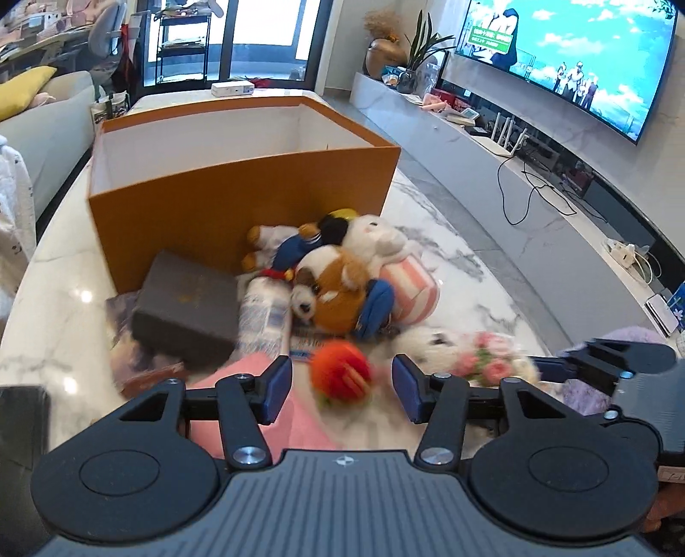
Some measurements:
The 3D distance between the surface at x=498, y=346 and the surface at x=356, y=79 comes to 279.3 cm.
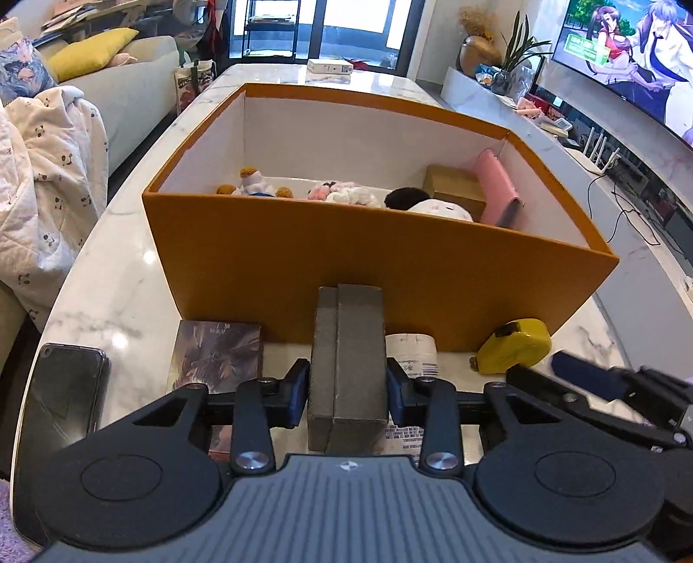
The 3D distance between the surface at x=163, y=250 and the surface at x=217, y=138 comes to 12.2 cm.
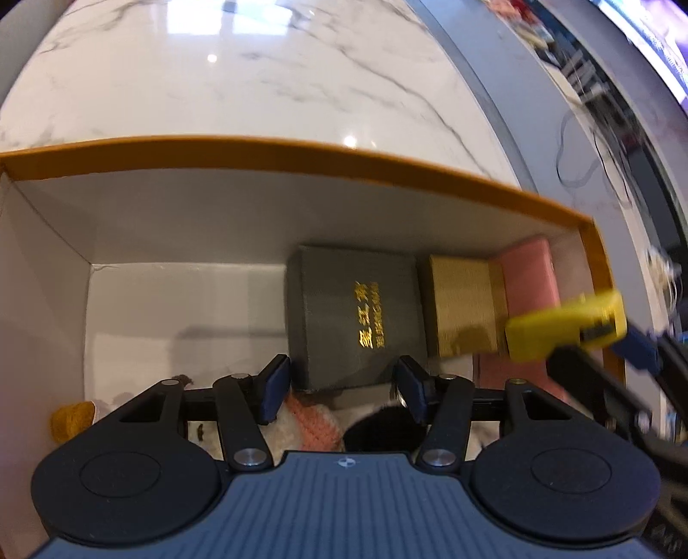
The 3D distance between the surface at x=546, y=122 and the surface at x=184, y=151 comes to 126.7 cm.
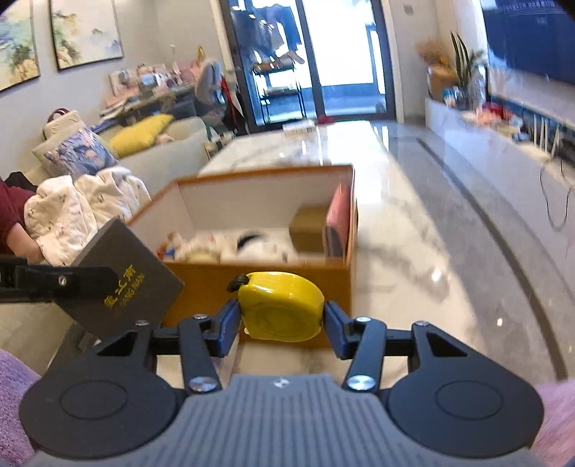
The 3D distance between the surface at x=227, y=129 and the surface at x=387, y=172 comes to 177.8 cm.
